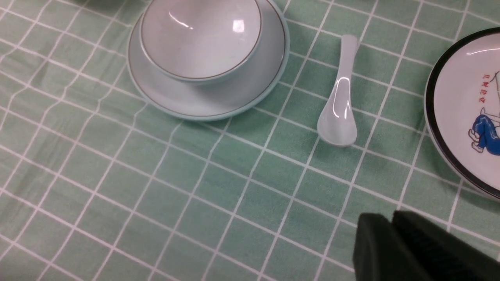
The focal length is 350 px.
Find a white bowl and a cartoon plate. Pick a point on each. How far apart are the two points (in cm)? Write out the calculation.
White bowl: pixel (200, 34), depth ≈ 36.7 cm
Cartoon plate: pixel (462, 91), depth ≈ 36.9 cm
Offset across the image ≈ 27.8 cm
Depth offset = 36.9 − 36.7 = 0.2 cm
Distance = √(offset across the image² + depth offset²) = √(27.8² + 0.2²) = 27.8 cm
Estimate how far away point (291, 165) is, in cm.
36.6
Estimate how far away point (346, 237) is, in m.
0.340
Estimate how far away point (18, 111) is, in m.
0.409
